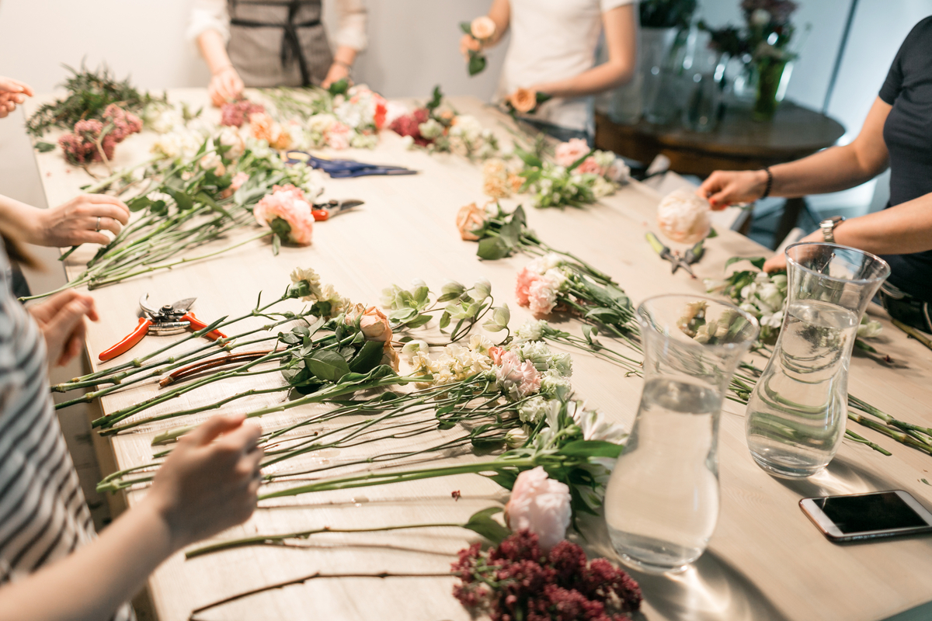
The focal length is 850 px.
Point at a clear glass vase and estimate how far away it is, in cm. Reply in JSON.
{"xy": [676, 431], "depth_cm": 75.2}
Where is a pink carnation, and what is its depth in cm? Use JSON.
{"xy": [286, 214], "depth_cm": 125.2}
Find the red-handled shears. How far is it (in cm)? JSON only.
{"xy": [160, 325], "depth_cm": 105.4}
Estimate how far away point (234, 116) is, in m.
1.71
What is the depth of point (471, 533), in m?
0.82
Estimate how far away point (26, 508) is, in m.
0.68
